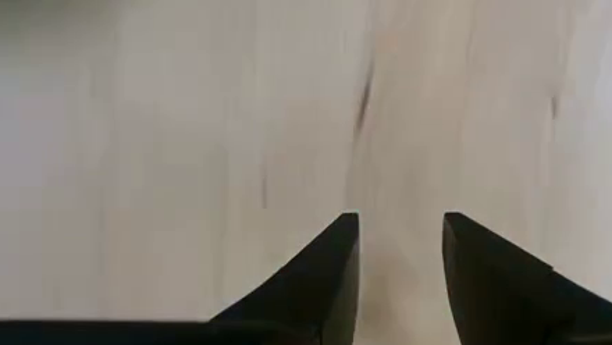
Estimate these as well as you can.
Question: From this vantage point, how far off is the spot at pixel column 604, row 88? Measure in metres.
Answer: 0.199 metres

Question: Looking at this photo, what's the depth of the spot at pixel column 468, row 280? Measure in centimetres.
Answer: 8.4 centimetres

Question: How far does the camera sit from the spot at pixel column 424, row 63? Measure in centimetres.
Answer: 19.1 centimetres

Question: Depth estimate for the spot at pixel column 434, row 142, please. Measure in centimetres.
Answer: 19.5 centimetres

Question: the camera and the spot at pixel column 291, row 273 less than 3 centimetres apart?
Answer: No

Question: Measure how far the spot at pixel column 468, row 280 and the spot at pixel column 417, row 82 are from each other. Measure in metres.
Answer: 0.124 metres

